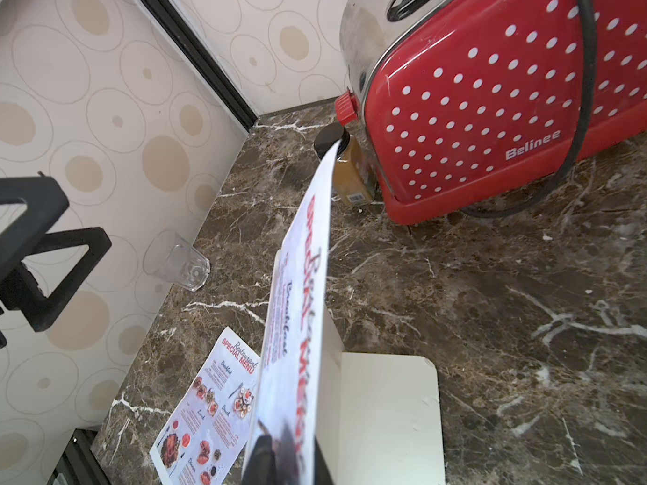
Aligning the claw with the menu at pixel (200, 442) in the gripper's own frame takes 116 mm left and 296 mm down.
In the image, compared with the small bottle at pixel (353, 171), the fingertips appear lower.
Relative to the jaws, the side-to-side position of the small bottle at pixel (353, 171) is 82 mm right.
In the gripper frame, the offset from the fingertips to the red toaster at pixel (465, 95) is 143 mm right, 93 mm up and 222 mm forward.
